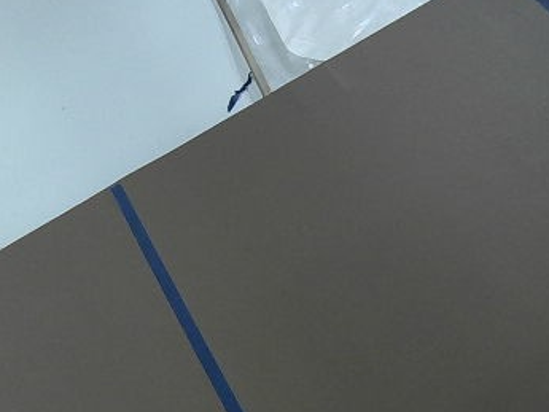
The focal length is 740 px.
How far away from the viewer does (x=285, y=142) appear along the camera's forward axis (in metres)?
0.62

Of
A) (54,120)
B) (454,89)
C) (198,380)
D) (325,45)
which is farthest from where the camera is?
(54,120)

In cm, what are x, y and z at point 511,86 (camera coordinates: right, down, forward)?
(19.5, -9.9, 59.7)

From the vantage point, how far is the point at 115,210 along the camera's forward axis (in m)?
0.63

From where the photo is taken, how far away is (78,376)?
560mm

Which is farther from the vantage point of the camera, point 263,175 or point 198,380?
point 263,175

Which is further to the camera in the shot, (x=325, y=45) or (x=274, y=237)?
(x=325, y=45)

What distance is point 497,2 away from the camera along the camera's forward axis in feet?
2.12

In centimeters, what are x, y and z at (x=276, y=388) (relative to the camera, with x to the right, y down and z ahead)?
(0.1, 12.8, 51.7)

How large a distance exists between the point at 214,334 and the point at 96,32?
1.630ft

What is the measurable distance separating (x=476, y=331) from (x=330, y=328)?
10.4 cm

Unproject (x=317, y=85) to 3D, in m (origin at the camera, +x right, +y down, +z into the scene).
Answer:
(0.038, -0.105, 0.648)

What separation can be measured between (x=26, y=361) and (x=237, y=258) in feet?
0.58

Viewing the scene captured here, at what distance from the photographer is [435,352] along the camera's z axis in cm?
50.1

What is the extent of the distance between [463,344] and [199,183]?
0.26m

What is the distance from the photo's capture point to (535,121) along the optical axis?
1.886 feet

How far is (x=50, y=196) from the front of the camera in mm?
799

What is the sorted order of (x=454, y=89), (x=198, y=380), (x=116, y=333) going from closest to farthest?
(x=198, y=380), (x=116, y=333), (x=454, y=89)

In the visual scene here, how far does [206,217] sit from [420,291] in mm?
186

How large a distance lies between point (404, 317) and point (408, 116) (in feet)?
0.58

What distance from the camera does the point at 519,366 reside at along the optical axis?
1.576 feet

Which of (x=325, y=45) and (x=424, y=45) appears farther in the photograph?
(x=325, y=45)

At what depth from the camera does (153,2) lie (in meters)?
0.92
